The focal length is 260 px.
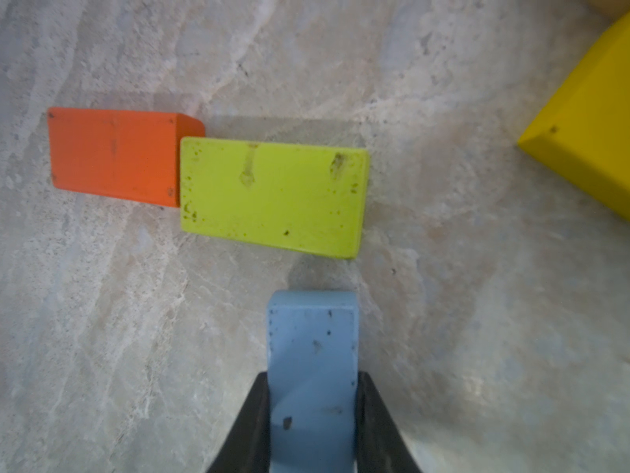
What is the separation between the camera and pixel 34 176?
0.134 m

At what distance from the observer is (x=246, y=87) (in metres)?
0.097

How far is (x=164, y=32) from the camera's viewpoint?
103 mm

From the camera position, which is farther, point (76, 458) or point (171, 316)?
point (76, 458)

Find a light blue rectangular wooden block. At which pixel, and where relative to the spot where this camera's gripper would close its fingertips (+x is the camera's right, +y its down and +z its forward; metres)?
(313,336), offset (-0.003, -0.022, -0.015)

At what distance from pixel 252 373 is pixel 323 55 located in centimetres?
11.8

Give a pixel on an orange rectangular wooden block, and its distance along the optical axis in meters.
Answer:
(115,153), 0.099 meters

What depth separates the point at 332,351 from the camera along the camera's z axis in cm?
8.0

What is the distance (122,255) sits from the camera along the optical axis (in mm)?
125

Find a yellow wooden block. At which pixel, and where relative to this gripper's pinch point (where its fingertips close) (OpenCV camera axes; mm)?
[629, 123], offset (70, -75, -36)

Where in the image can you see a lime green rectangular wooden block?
(274,196)

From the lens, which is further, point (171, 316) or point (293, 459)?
point (171, 316)

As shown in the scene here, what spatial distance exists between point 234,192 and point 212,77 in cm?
4.6

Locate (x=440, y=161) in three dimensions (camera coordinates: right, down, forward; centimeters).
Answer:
(4.0, -2.2, 8.3)

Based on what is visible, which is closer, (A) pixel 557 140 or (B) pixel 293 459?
(A) pixel 557 140

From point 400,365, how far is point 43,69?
0.638ft

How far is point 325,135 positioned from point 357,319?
0.058 meters

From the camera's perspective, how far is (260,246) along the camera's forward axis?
105 millimetres

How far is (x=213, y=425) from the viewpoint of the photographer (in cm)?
12.5

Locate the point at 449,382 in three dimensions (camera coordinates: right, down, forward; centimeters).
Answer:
(4.8, 4.8, 9.2)

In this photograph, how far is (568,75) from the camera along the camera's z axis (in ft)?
0.232
